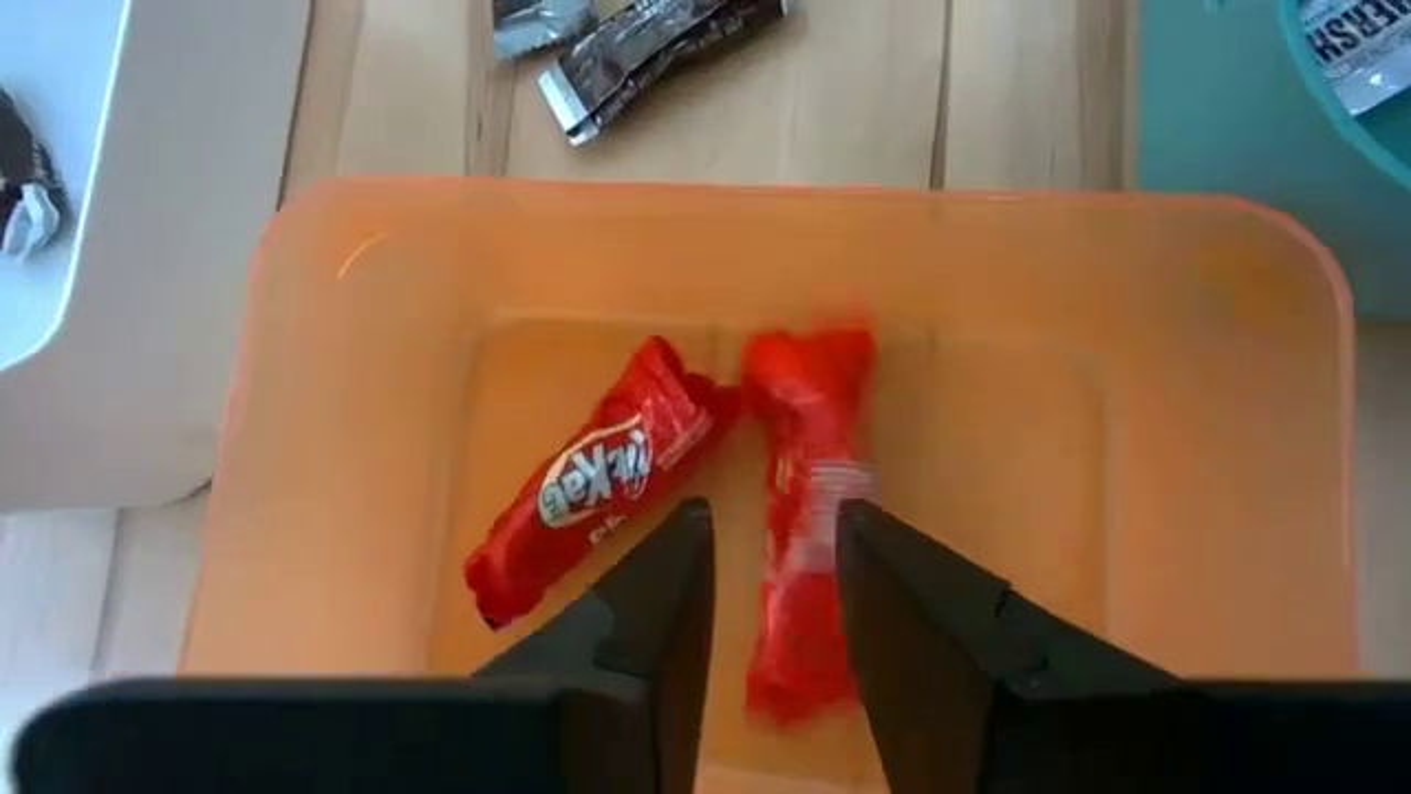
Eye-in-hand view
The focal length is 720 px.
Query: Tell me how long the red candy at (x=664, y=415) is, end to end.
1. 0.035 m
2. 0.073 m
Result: 2
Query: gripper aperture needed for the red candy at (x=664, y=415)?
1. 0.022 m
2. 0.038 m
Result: 1
